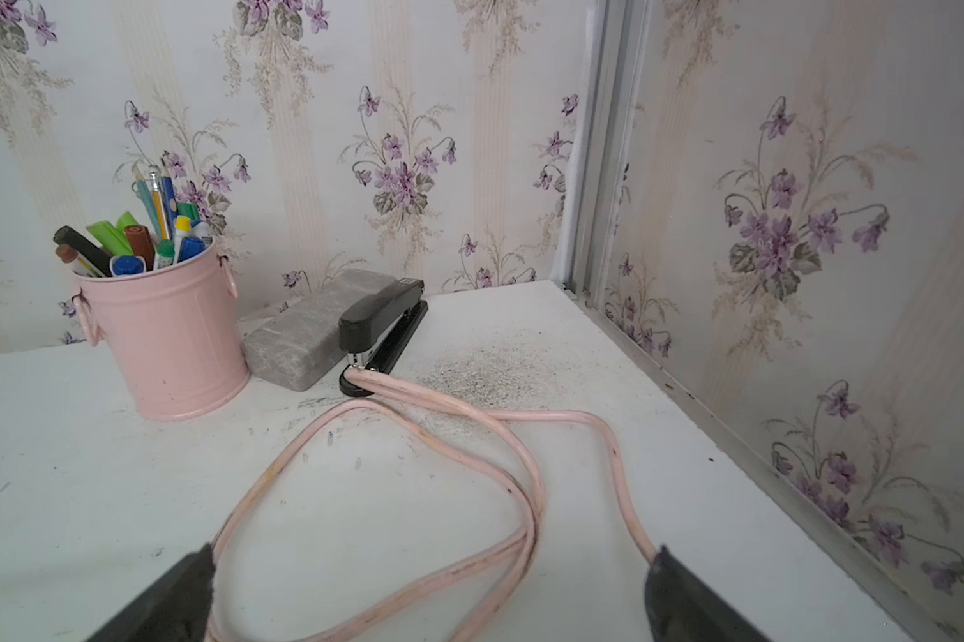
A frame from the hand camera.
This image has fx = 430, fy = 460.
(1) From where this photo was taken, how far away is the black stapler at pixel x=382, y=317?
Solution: 0.355m
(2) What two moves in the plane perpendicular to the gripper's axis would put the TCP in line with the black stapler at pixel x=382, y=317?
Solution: left by 0.035m / down by 0.060m
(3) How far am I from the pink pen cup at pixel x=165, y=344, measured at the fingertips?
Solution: 0.287m
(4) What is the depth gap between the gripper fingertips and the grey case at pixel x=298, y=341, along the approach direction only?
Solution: 0.256m
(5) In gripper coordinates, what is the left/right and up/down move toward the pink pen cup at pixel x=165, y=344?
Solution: left by 0.187m / down by 0.057m
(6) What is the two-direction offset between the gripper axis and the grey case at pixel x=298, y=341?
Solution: left by 0.106m / down by 0.078m
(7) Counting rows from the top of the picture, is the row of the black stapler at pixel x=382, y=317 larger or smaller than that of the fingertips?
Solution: smaller
